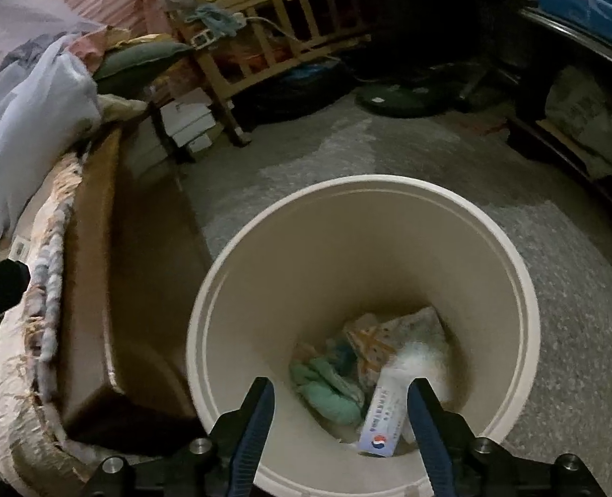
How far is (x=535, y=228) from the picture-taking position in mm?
575

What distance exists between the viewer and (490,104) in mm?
876

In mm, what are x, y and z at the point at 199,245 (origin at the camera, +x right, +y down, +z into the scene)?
(-216, -11, 605)

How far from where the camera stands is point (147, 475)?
0.197ft

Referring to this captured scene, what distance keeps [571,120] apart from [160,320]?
0.878m

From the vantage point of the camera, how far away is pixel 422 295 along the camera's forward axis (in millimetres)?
367

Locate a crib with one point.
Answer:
(278, 25)

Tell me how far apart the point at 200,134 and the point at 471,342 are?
1113 mm

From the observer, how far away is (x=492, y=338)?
0.224 meters

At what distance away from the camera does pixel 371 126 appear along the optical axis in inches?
37.24

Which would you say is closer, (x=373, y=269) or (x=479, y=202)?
(x=373, y=269)

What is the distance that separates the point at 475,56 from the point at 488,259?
3.731 feet

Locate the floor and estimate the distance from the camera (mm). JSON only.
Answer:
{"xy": [560, 302], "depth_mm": 464}

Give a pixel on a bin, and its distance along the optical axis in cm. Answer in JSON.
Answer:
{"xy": [363, 262], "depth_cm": 34.9}

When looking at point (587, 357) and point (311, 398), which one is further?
point (587, 357)

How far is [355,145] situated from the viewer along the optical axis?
90.9cm

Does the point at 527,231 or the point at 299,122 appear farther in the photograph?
the point at 299,122

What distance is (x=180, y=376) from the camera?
221 millimetres

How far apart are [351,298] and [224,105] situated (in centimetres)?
88.0

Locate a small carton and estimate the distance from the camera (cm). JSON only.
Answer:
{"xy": [384, 423], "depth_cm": 30.9}

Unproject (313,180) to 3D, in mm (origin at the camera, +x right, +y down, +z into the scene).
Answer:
(19, -194, 866)
